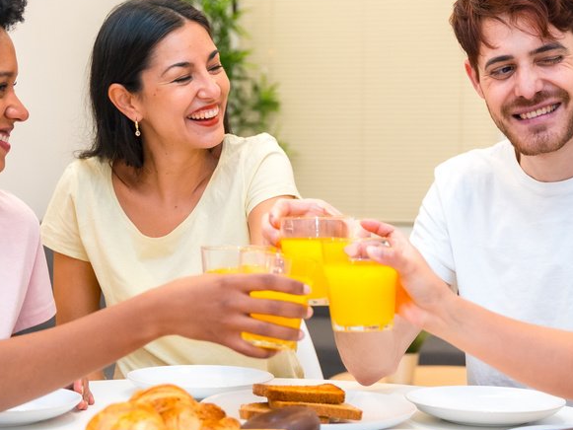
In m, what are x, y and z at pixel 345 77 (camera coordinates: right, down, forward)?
(0.32, -0.75, 5.93)

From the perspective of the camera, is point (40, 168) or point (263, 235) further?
point (40, 168)

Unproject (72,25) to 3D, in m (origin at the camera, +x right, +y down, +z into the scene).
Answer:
(-1.02, -0.90, 5.23)

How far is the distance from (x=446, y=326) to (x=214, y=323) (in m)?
0.41

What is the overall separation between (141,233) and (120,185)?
14 cm

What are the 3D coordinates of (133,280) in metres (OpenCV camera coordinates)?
(-0.33, 0.14, 2.38)

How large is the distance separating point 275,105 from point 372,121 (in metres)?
0.53

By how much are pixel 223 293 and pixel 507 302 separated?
2.95 feet

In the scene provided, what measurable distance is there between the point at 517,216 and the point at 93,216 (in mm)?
923

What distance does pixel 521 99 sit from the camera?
79.7 inches

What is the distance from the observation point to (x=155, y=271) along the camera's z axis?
2.39 meters

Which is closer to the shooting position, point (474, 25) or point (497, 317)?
point (497, 317)

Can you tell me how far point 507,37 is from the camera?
205 centimetres

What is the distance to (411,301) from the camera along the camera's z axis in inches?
63.8

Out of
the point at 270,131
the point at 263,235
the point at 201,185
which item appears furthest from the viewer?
the point at 270,131

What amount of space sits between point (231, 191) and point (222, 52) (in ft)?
10.9

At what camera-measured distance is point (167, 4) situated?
250cm

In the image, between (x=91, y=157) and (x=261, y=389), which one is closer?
(x=261, y=389)

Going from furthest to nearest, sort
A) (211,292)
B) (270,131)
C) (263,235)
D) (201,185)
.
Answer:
1. (270,131)
2. (201,185)
3. (263,235)
4. (211,292)

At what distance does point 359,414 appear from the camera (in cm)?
151

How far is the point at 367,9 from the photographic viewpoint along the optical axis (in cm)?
585

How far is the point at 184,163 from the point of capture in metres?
2.47

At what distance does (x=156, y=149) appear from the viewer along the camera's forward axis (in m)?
2.49
